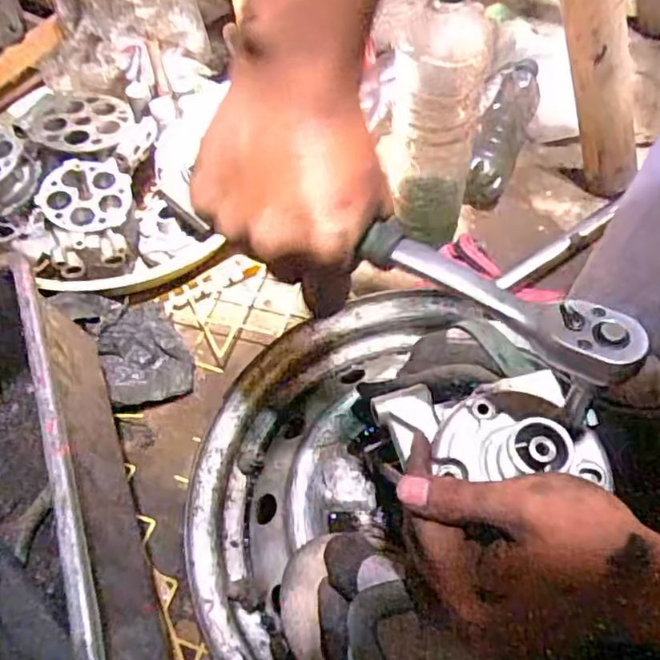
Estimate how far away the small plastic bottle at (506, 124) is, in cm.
82.0
